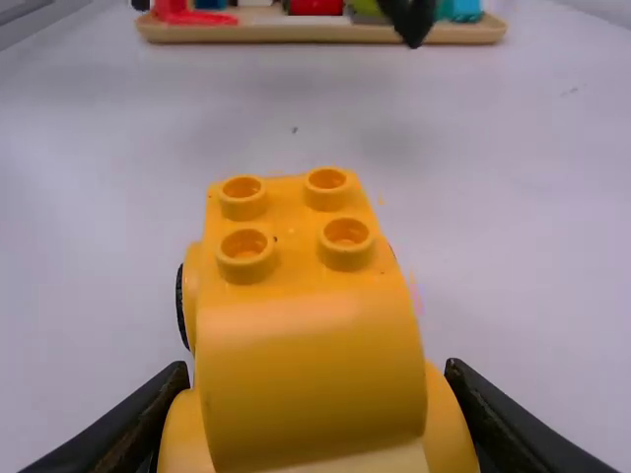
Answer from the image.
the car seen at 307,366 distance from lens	2 inches
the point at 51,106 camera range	10 inches
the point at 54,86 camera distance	12 inches
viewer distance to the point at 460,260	6 inches
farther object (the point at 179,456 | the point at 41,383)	the point at 41,383
